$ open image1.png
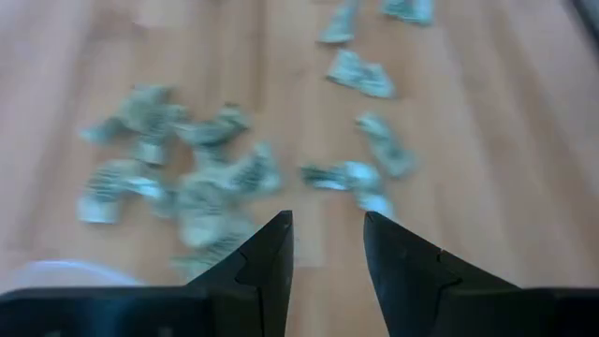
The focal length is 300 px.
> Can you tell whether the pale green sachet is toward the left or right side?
right
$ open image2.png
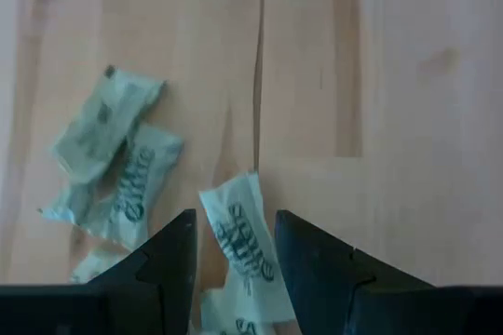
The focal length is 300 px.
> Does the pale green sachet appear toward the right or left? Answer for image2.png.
left
